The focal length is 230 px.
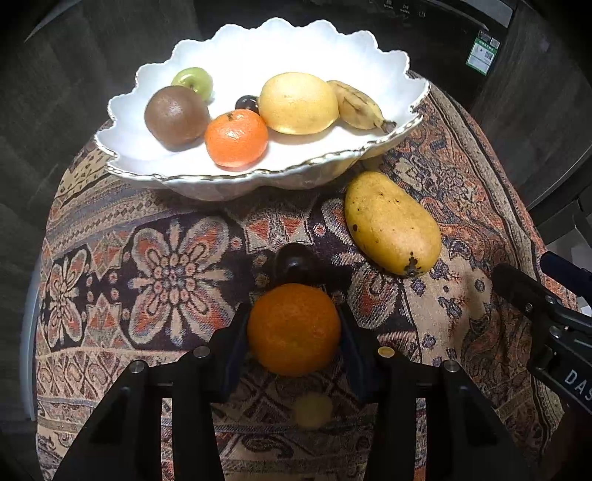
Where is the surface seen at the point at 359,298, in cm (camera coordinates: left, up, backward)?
(-4.0, -2.8, -13.3)

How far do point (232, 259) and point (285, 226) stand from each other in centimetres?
4.1

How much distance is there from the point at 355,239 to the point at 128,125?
0.213 m

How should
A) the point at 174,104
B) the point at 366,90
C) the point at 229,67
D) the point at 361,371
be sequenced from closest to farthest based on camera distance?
the point at 361,371
the point at 174,104
the point at 366,90
the point at 229,67

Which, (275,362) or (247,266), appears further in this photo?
(247,266)

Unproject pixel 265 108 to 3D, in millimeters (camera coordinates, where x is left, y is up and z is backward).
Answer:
(20, 101, -136)

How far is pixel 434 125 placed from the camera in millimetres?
185

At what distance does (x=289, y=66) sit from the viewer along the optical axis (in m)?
0.202

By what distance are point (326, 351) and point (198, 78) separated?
25.2cm

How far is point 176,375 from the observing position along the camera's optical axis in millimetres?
61

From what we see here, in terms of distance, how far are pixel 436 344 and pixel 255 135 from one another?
0.605ft

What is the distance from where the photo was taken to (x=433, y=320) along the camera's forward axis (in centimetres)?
12.3

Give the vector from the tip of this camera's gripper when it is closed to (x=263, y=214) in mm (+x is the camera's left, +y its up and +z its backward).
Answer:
(20, 60, -23)

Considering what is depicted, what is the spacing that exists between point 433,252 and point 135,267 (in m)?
0.201

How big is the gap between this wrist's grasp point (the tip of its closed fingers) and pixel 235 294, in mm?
37

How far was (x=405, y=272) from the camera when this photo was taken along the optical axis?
0.116 m

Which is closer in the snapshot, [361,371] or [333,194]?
[361,371]

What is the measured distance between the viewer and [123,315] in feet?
0.425

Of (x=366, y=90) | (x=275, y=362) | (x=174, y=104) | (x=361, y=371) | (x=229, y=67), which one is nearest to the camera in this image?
(x=361, y=371)

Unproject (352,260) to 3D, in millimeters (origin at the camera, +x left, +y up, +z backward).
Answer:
(-37, -5, -141)

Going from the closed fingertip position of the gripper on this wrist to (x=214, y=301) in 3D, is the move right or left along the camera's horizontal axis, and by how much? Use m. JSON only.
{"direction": "left", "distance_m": 0.049}

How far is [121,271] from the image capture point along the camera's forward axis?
0.463 ft

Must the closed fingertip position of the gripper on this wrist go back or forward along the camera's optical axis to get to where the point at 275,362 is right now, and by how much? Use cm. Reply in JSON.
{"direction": "back", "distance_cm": 4.0}

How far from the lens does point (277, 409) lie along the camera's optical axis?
0.110 meters

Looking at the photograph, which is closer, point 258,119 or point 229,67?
point 258,119

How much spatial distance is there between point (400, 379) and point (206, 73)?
0.278 meters

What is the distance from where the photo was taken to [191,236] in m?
0.151
